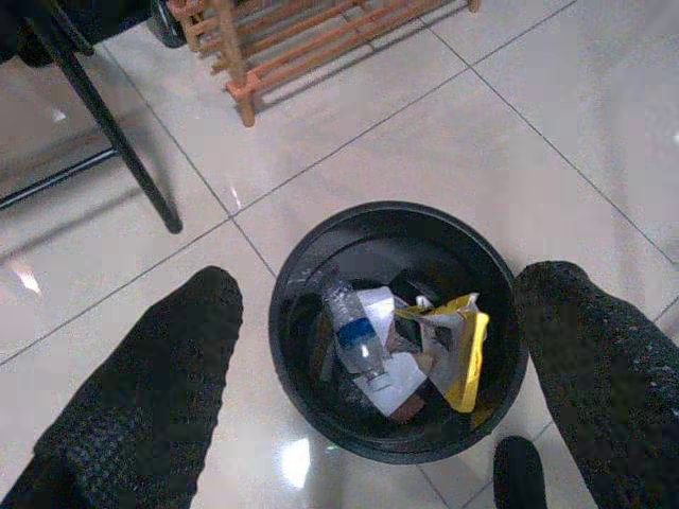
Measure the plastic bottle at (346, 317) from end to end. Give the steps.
Real span ~ 16.0 cm
Edge pixels: (326, 276), (381, 389)
Span in pixels = sqrt((381 - 326)**2 + (389 - 276)**2) = 126 px
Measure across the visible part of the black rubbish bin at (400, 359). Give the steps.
Real span ~ 24.9 cm
Edge pixels: (370, 204), (421, 461)
Span in pixels = sqrt((421 - 370)**2 + (461 - 204)**2) = 262 px
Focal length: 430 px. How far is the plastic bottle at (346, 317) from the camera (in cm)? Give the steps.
Distance = focal length * real span / span in pixels = 430 * 16.0 / 126 = 54.6 cm
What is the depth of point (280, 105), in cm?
76.7
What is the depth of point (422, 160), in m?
0.76
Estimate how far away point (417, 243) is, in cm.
52.3
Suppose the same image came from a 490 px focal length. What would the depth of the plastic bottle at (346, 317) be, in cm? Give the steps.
Distance = focal length * real span / span in pixels = 490 * 16.0 / 126 = 62.2 cm
